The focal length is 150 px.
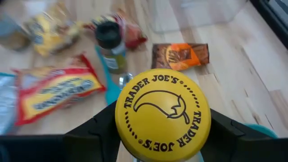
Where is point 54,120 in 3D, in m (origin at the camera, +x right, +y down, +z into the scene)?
(-0.171, 0.075, 0.277)

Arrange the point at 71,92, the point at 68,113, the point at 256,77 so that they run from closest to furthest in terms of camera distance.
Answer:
the point at 71,92 → the point at 68,113 → the point at 256,77

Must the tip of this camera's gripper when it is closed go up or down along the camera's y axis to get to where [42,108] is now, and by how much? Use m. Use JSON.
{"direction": "down", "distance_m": 0.026}

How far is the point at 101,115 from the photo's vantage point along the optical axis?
78 mm

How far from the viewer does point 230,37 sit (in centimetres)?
36.1

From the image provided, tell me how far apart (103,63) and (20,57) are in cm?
20.7

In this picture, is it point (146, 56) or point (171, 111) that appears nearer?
point (171, 111)

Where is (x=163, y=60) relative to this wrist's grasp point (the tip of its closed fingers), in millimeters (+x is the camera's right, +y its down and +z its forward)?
(34, -67, 222)

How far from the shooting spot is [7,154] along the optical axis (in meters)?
0.04

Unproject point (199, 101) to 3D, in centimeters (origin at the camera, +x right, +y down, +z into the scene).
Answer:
(2.8, 1.0, 7.5)

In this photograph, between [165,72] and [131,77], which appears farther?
[131,77]

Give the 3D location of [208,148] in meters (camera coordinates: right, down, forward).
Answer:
(0.035, 0.035, 0.078)

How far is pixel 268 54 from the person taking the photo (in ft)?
1.09

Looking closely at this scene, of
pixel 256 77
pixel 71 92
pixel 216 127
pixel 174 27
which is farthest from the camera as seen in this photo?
pixel 174 27

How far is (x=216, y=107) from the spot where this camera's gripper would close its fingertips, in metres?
0.22

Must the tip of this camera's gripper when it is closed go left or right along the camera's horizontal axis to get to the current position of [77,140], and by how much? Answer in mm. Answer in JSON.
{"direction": "left", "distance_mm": 30}

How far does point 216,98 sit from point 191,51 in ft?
0.36

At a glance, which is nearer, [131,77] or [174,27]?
[131,77]

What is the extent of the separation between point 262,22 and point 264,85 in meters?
0.19

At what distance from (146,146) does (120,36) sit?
0.686 feet

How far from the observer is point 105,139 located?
66mm

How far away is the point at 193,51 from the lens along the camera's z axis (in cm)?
31.3

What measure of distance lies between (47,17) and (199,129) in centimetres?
40.7

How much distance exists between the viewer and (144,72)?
0.08m

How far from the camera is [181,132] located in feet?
0.23

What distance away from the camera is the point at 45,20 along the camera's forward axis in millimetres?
336

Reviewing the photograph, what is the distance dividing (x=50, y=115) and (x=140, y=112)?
0.918ft
